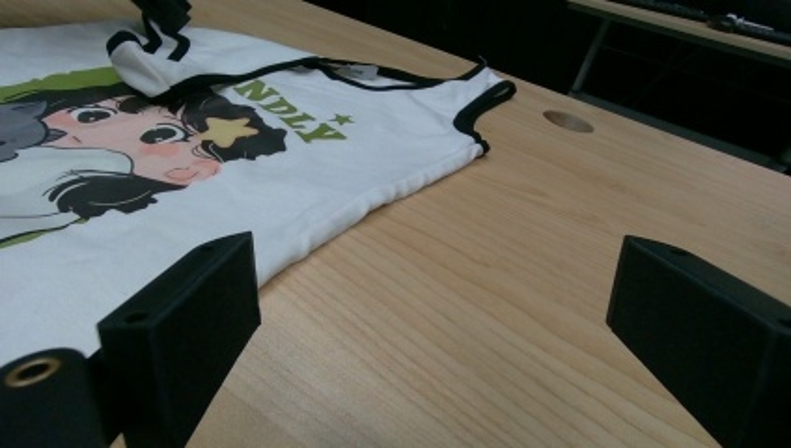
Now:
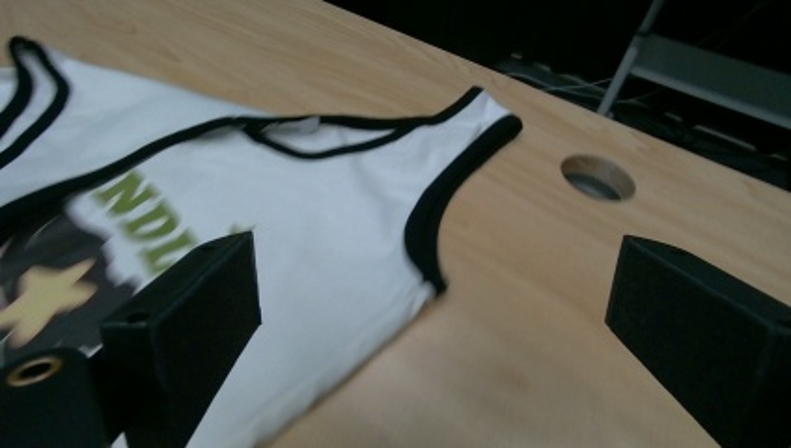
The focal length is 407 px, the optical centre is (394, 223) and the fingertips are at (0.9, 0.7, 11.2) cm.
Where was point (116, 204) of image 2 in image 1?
[250, 95]
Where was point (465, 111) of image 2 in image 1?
[476, 77]
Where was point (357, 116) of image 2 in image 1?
[402, 70]
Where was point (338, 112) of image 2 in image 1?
[389, 66]
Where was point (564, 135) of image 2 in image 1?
[542, 101]
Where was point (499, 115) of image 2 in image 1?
[499, 80]
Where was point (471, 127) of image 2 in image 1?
[482, 84]
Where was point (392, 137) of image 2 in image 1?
[430, 84]
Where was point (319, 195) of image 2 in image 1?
[388, 106]
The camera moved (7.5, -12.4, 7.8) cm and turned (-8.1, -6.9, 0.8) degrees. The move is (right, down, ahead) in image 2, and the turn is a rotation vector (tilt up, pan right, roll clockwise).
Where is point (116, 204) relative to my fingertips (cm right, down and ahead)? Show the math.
In image 1: (250, 95)
Lens distortion: small
With the camera's turn undone = (250, 95) rotated by (8.1, 6.9, -0.8) degrees = (295, 36)
Parallax in x = 295 - 116 = 179 px
Pixels from centre = 295 - 394 = -99 px
Depth = (focal length · move right - pixels from centre · move ahead) / parallax = (407 · 7.5 - (-99) · 7.8) / 179 = (3052.5 - (-772.2)) / 179 = 3824.7 / 179 = 21.4 cm
Right of the camera ≈ -14.8 cm
Down from the camera ≈ -1.0 cm
From the fingertips = (right, down, depth) - fingertips = (-14.8, -1.0, 21.4) - (0.9, 0.7, 11.2) = (-15.7, -1.7, 10.2) cm
Between the fingers? no
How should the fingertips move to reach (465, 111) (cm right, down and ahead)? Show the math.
In image 1: (476, 77)
Lens distortion: small
With the camera's turn undone = (476, 77) rotated by (8.1, 6.9, -0.8) degrees = (533, 0)
Parallax in y = 0 - 111 = -111 px
Pixels from centre = 0 - 223 = -223 px
Depth = (focal length · move down - pixels from centre · move ahead) / parallax = (407 · (-12.4) - (-223) · 7.8) / (-111) = (-5046.8 - (-1739.4)) / (-111) = -3307.4 / (-111) = 29.8 cm
Right of the camera = (x - centre x) · depth / focal length = (465 - 394) · 29.8 / 407 = 5.2 cm
Down from the camera = (y - centre y) · depth / focal length = (111 - 223) · 29.8 / 407 = -8.2 cm
From the fingertips = (right, down, depth) - fingertips = (5.2, -8.2, 29.8) - (0.9, 0.7, 11.2) = (4.3, -8.9, 18.6) cm
Between the fingers? no
